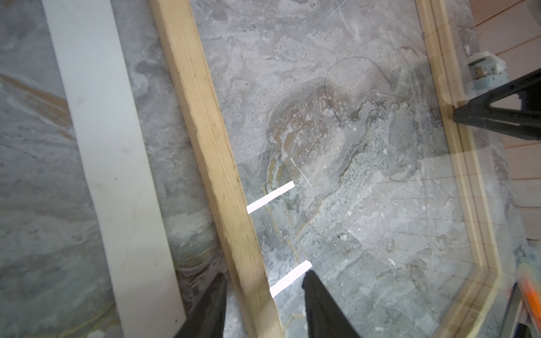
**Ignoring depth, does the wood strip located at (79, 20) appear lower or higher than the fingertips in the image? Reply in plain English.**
The wood strip located at (79, 20) is higher in the image.

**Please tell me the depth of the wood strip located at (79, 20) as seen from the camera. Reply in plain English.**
From the viewpoint of this photo, the wood strip located at (79, 20) is 8.8 centimeters away.

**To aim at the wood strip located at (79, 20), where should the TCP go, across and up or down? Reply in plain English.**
To center the wood strip located at (79, 20) on the tool axis, the gripper moves 8.4 centimeters to the left and 10.8 centimeters up.

